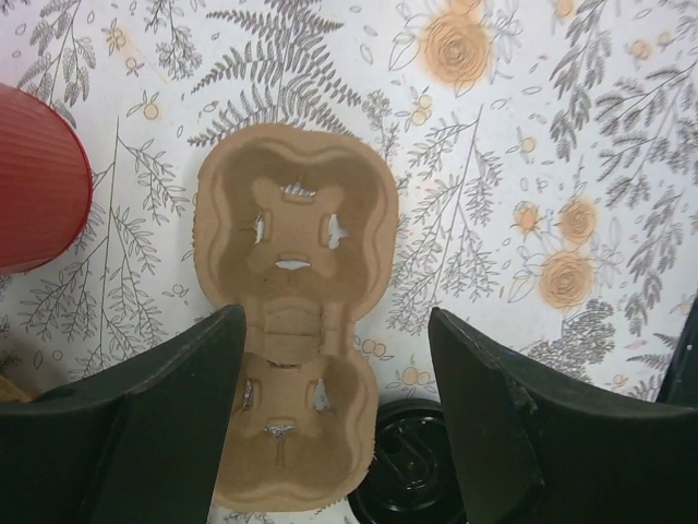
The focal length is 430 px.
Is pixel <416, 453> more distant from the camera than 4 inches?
yes
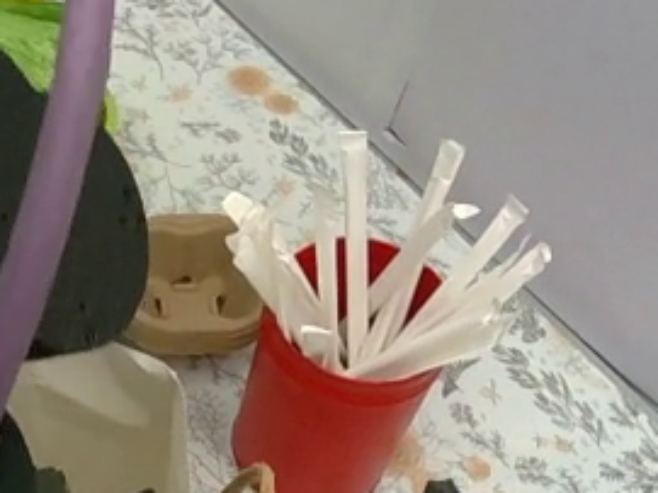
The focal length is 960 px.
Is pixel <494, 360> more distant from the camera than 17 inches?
yes
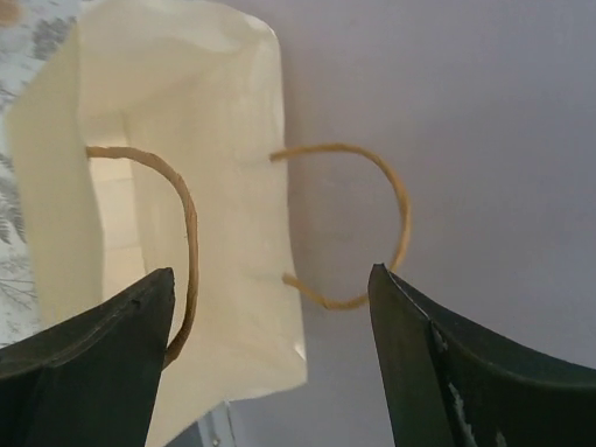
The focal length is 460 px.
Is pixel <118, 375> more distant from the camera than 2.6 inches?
yes
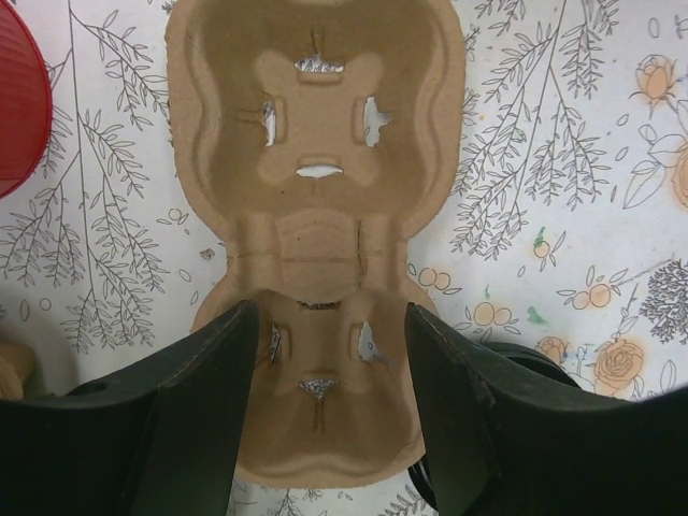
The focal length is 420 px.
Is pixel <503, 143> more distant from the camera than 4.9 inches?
yes
